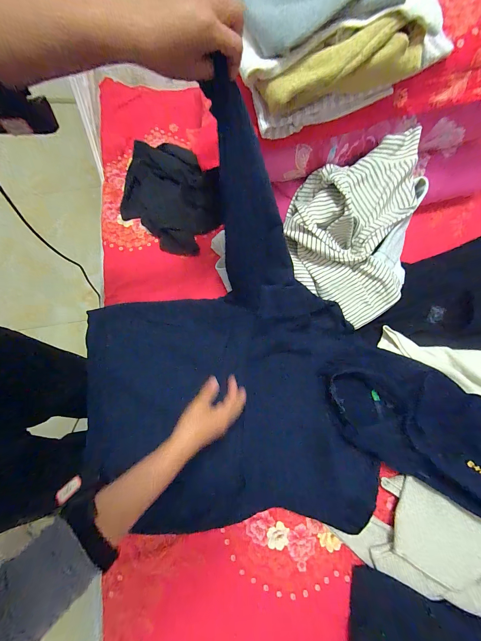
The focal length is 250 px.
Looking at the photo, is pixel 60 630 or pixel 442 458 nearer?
pixel 442 458

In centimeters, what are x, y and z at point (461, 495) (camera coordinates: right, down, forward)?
(38.1, 30.2, 43.5)

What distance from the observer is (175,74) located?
27.6 centimetres

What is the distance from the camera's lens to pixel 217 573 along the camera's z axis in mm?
472

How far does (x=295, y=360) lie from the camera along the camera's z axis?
0.575 m

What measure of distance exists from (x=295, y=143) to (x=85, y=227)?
1.232m

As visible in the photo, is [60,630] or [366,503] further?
[60,630]

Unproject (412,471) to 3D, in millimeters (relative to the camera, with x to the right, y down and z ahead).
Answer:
(324, 286, 477)

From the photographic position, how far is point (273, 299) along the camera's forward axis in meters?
0.551

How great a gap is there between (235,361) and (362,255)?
1.169 ft

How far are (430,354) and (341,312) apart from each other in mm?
215

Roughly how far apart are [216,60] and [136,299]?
47.3cm

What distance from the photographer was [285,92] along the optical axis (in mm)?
386

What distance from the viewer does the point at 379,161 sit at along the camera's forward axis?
493 mm

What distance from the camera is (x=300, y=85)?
37.8 centimetres

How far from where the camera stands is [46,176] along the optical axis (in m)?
1.285

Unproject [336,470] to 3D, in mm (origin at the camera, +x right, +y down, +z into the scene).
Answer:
(185, 290, 486)

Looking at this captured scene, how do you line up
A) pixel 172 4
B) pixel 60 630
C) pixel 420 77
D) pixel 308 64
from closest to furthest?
1. pixel 172 4
2. pixel 308 64
3. pixel 420 77
4. pixel 60 630

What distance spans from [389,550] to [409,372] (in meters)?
0.327

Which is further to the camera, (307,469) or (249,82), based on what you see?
(307,469)

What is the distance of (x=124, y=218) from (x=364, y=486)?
0.818 metres

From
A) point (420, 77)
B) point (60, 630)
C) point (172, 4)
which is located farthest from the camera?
point (60, 630)

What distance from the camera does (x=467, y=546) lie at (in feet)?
1.414
